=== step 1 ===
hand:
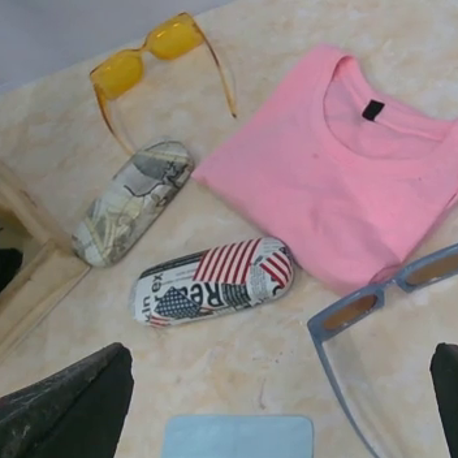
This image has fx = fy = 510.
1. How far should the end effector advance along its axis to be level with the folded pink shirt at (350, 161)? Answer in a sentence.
That'd be 0.306 metres.
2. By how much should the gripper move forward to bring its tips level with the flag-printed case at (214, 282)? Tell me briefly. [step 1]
About 0.206 metres.
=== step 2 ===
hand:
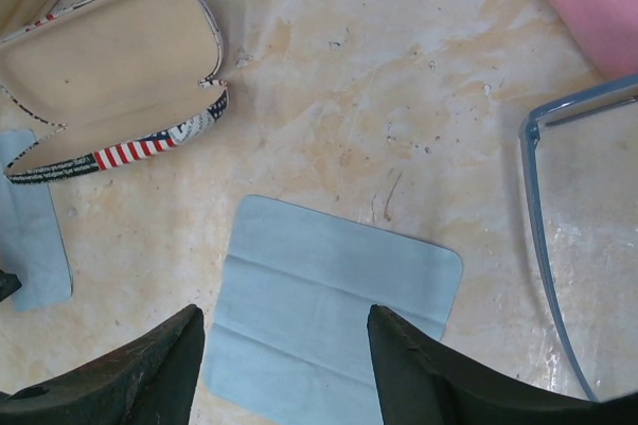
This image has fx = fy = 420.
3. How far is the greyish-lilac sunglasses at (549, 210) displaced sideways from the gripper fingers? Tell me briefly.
Should be 0.126 metres to the right.
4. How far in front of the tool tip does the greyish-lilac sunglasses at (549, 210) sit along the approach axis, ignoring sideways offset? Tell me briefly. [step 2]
0.065 metres forward.
